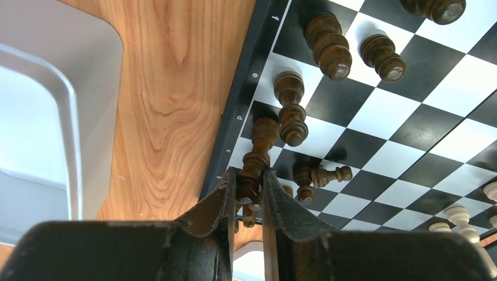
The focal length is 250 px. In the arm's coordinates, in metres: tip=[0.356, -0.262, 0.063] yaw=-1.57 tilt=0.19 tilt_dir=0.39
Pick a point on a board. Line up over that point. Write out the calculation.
Board: pixel (408, 130)
Where the gripper would land: (254, 137)
Error right in the image ~ 0.100 m
Error up in the image ~ 0.012 m
Image right, in the arm's axes = (cos(yaw), sin(yaw)) = (cos(-1.57), sin(-1.57)) = (0.001, -1.000)
Image up, in the arm's axes = (-sin(yaw), cos(yaw)) = (1.000, 0.001)
Move = error right * image right + error up * image up = 0.100 * (0.001, -1.000) + 0.012 * (1.000, 0.001) = (0.012, -0.100) m
Target = tip + move = (0.356, -0.262) + (0.012, -0.100) = (0.368, -0.362) m
Length of the move = sqrt(0.012**2 + (-0.100)**2) = 0.101 m
Lined up before the move (within 0.02 m)? 0.101 >= 0.02, so no
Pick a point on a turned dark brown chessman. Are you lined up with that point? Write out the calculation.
Turned dark brown chessman: pixel (380, 58)
Where the gripper would land: (254, 137)
Error right in the image ~ 0.058 m
Error up in the image ~ 0.066 m
Image right, in the arm's axes = (cos(yaw), sin(yaw)) = (cos(-1.57), sin(-1.57)) = (0.001, -1.000)
Image up, in the arm's axes = (-sin(yaw), cos(yaw)) = (1.000, 0.001)
Move = error right * image right + error up * image up = 0.058 * (0.001, -1.000) + 0.066 * (1.000, 0.001) = (0.066, -0.058) m
Target = tip + move = (0.356, -0.262) + (0.066, -0.058) = (0.422, -0.320) m
Length of the move = sqrt(0.066**2 + (-0.058)**2) = 0.088 m
Lined up (within 0.02 m)? 0.088 >= 0.02, so no
